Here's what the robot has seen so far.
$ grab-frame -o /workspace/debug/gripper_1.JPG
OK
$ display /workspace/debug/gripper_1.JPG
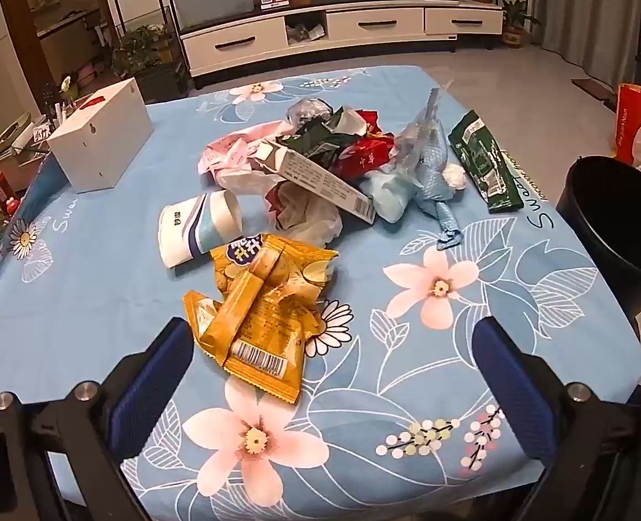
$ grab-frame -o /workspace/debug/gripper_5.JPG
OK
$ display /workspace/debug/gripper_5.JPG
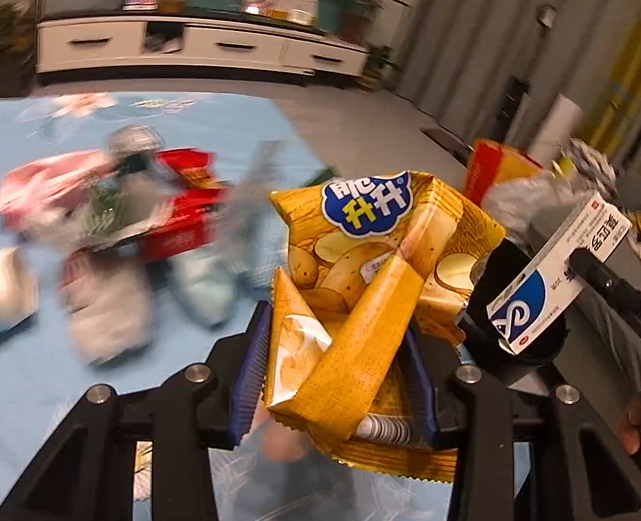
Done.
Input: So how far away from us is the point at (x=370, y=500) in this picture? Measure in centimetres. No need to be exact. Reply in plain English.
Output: The point at (x=370, y=500) has a depth from the camera of 20 centimetres.
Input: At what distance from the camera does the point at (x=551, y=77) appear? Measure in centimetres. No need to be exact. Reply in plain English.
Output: From the viewpoint of this photo, the point at (x=551, y=77) is 145 centimetres away.
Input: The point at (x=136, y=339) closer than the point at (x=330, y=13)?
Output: yes
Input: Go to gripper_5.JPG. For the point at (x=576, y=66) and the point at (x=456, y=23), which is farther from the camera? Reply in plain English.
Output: Of the point at (x=576, y=66) and the point at (x=456, y=23), the one sitting further away is the point at (x=456, y=23).
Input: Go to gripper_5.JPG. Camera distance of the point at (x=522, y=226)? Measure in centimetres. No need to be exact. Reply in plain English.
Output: The z-distance from the camera to the point at (x=522, y=226) is 97 centimetres.
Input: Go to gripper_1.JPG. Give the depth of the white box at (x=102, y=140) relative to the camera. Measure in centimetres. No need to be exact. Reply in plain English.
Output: The z-distance from the camera to the white box at (x=102, y=140) is 45 centimetres.
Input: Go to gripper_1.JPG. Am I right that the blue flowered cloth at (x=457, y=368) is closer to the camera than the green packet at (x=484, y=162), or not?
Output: yes
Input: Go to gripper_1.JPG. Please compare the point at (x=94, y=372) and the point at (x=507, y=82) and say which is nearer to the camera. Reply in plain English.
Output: For the point at (x=94, y=372) versus the point at (x=507, y=82), closer to the camera is the point at (x=94, y=372).
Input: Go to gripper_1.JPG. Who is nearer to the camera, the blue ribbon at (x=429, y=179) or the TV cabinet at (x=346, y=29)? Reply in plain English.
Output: Between the blue ribbon at (x=429, y=179) and the TV cabinet at (x=346, y=29), the lens is nearest to the blue ribbon.
